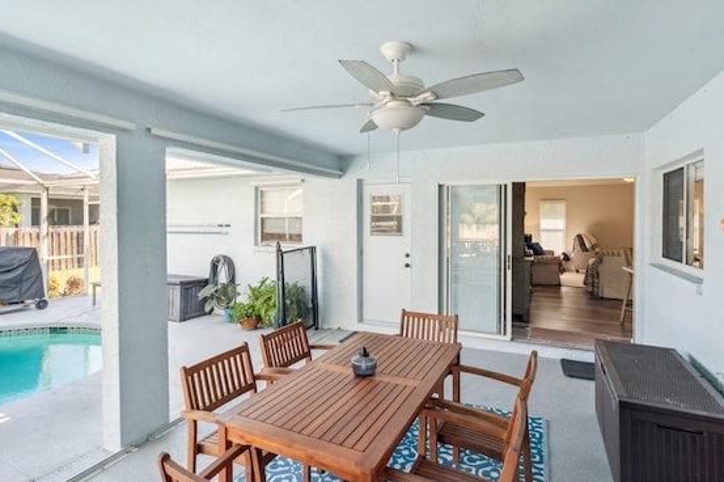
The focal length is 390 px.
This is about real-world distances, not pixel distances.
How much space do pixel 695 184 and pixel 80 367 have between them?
6926 millimetres

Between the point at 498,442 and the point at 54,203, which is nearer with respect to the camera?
the point at 498,442

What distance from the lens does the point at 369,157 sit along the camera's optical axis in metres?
5.32

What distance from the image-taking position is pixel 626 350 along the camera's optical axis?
2900mm

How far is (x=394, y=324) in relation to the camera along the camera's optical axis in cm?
561

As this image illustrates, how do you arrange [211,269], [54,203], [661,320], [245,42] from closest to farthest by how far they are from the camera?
1. [245,42]
2. [661,320]
3. [211,269]
4. [54,203]

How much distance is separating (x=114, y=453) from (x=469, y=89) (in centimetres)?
319

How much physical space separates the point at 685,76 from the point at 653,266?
1.99 meters

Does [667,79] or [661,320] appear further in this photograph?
[661,320]

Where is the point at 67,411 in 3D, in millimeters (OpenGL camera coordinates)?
(-2495, -1443, -3282)

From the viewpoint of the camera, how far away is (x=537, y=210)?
10695mm

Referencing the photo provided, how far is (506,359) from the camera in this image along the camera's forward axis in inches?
180

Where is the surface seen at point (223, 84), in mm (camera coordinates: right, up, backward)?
(-954, 1076, -2609)

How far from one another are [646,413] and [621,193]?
9.51 meters

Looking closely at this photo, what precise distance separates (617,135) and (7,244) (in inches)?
411

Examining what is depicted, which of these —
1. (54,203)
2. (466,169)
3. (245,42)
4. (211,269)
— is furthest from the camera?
(54,203)

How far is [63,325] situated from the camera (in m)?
6.14

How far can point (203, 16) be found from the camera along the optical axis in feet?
5.64

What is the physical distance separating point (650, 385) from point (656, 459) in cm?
41

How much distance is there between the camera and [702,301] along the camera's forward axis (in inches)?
103

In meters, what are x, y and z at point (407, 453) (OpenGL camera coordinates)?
(0.32, -1.48, -2.73)

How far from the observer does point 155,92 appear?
273 centimetres

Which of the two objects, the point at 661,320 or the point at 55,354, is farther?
the point at 55,354
